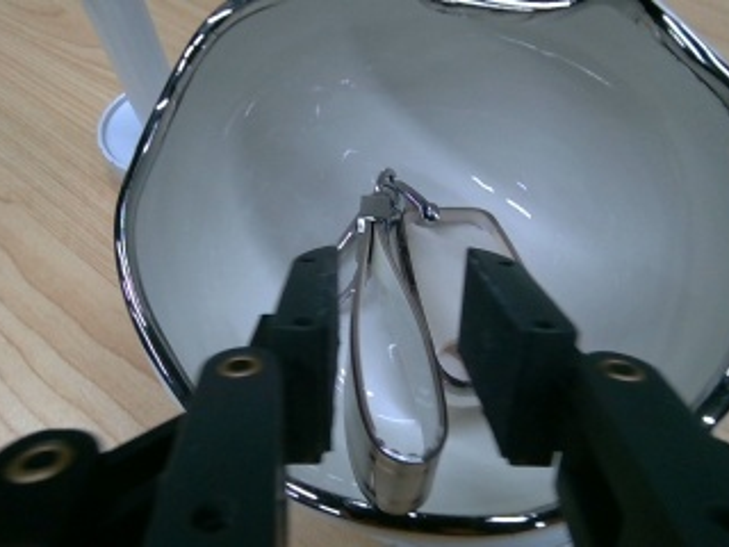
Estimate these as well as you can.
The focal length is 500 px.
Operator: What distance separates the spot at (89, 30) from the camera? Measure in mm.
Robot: 267 millimetres
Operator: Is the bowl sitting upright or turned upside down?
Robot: The bowl is sitting upright with its open side facing up.
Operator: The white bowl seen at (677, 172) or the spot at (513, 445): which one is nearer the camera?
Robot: The spot at (513, 445)
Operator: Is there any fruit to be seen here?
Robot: No, there isn't.
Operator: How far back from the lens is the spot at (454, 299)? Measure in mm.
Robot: 165 millimetres
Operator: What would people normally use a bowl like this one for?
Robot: It is normally used for holding or serving food.
